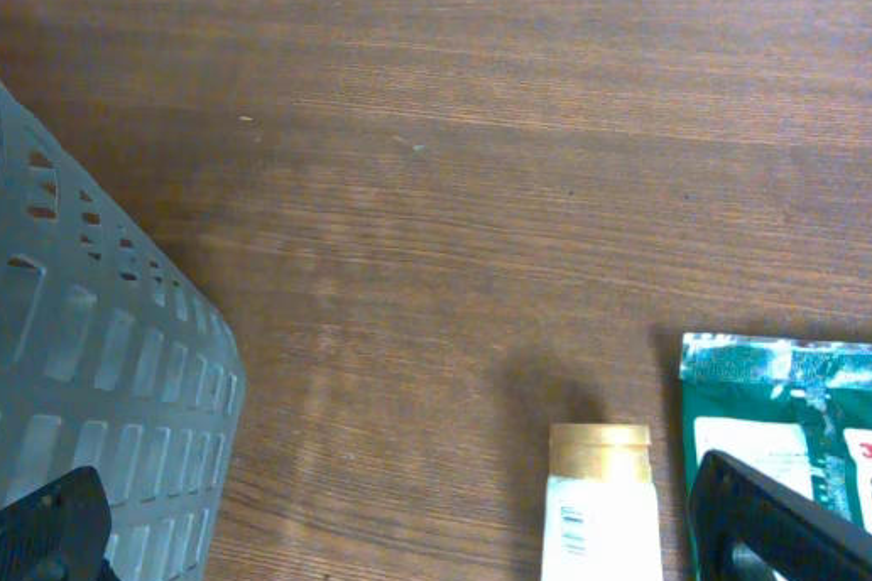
Is the tool tip left of the green packet at (808, 407)? Write 1 for yes and 0 for no. Answer: 1
The grey slotted basket at (41, 360), left or right of the fingertips, and how much (centimeters)? Round it. Answer: Close to 9 cm left.
Give the along-axis distance from the fingertip plane to the grey slotted basket at (41, 360). I need it in centimeters. Round it. Answer: 5 cm more.
Tell me how far into the scene the green packet at (808, 407) sits, measured from the camera. I need it in centimeters. Round it. Answer: The depth is 28 cm.
